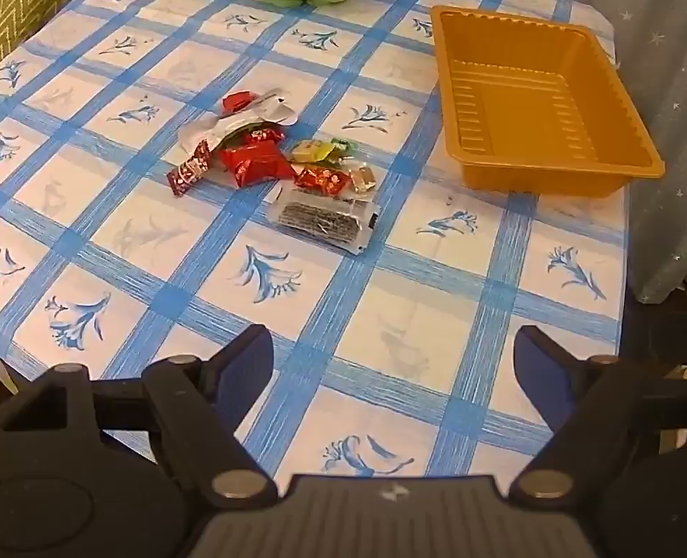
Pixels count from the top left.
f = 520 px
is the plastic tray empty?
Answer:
yes, it's empty
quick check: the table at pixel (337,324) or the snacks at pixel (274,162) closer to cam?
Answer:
That would be the table.
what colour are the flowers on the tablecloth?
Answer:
blue
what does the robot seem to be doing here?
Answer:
probably sorting or tidying up small packets
